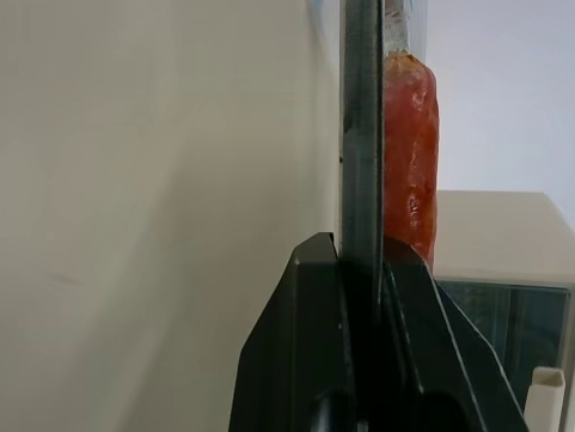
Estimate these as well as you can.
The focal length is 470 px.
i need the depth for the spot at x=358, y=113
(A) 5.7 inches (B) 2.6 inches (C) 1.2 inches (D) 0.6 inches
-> B
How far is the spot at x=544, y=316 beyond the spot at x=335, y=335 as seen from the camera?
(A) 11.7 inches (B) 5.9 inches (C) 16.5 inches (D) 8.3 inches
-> A
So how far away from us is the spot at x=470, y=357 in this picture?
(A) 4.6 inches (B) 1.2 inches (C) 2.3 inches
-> C
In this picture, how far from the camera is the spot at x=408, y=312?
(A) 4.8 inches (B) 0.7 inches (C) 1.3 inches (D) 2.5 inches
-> D
